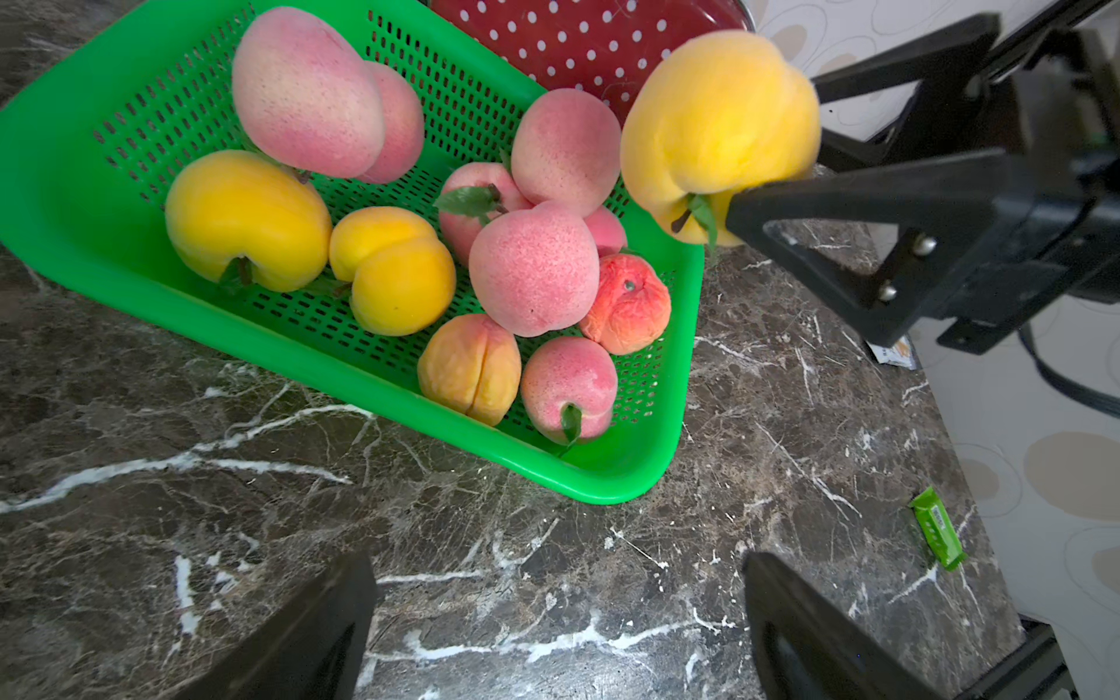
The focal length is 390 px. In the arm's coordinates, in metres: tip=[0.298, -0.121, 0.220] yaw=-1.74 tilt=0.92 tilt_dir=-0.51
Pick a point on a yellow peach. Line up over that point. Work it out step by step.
Yellow peach: at (718, 127)
Spot straight below the gripper: (435, 534)
Offset right in the picture ≈ 0.056 m
Offset up in the picture ≈ 0.137 m
Picture right, in the arm's axes = (cos(yaw), sin(yaw)) = (cos(-1.74), sin(-1.74)) = (-0.168, -0.986)
Picture up, in the arm's axes = (-sin(yaw), cos(yaw)) = (0.986, -0.168)
Move = offset right × picture right + offset up × picture up = 0.056 × (-0.168, -0.986) + 0.137 × (0.986, -0.168) = (0.126, -0.078) m
Target = tip + move = (0.298, -0.121) + (0.126, -0.078) = (0.424, -0.199) m
Length of the move = √(0.126² + (-0.078)²) = 0.148 m
Already lined up (within 0.02 m)? 0.148 ≥ 0.02, so no
